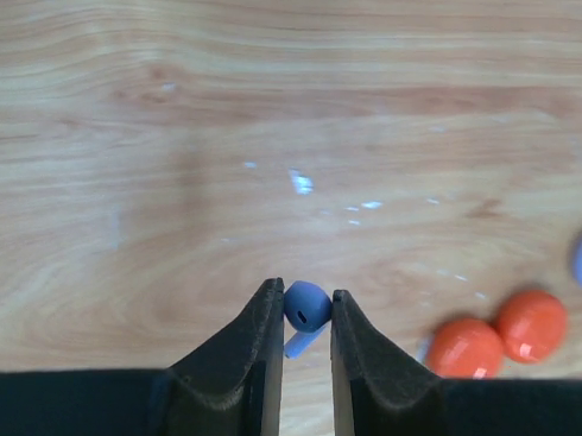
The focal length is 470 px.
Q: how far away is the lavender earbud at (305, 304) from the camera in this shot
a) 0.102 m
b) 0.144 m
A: b) 0.144 m
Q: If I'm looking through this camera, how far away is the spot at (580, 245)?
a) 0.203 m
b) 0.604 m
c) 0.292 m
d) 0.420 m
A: c) 0.292 m
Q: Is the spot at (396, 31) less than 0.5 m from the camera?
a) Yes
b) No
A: a) Yes
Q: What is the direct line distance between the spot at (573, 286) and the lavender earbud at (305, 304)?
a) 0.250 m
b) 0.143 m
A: a) 0.250 m
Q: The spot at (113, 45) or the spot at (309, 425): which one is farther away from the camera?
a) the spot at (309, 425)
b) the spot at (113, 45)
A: a) the spot at (309, 425)
